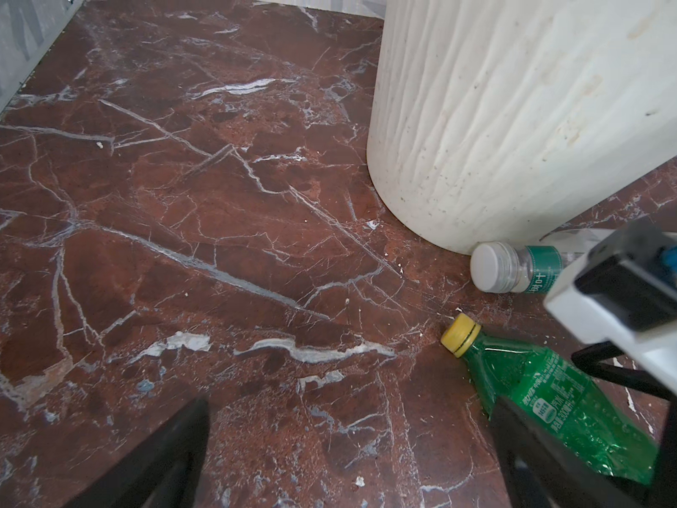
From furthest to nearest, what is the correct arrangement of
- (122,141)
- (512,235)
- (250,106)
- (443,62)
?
(250,106)
(122,141)
(512,235)
(443,62)

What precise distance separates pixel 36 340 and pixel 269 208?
19.3cm

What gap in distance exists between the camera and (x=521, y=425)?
2.99 inches

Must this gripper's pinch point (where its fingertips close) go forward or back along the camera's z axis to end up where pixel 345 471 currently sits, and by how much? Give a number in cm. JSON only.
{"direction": "forward", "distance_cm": 10.2}

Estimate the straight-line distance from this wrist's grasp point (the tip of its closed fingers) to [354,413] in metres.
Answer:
0.132

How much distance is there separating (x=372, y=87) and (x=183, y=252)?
29.6 centimetres

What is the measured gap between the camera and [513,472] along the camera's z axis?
80mm

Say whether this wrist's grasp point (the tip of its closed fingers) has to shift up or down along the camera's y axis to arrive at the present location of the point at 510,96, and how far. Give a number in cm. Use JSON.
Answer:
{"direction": "up", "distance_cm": 12.6}

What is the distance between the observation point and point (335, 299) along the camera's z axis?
24.7cm

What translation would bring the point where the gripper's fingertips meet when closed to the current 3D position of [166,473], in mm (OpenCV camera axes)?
(-48, 4, -17)

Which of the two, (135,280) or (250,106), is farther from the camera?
(250,106)

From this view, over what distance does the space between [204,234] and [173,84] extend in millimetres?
198

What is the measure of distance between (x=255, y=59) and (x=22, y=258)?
1.018 feet

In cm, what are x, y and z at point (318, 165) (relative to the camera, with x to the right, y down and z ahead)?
(-2.1, -8.9, 30.8)

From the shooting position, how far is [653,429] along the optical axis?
8.86 inches

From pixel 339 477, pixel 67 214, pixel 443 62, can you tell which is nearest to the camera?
pixel 443 62

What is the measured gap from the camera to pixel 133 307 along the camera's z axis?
22.9 cm

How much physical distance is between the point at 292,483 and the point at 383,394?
0.082 metres

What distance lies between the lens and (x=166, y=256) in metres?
0.249

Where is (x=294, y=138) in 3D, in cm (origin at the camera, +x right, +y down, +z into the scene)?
(-4.9, -12.1, 32.1)

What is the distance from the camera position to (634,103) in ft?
0.405

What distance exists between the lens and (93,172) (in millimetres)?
277

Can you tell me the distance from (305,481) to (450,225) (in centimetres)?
21.0

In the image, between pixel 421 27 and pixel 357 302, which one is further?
pixel 357 302

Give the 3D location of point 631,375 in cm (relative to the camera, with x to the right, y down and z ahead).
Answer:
(20.4, 7.9, 19.0)

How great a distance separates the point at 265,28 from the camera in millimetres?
402

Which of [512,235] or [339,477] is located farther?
[512,235]
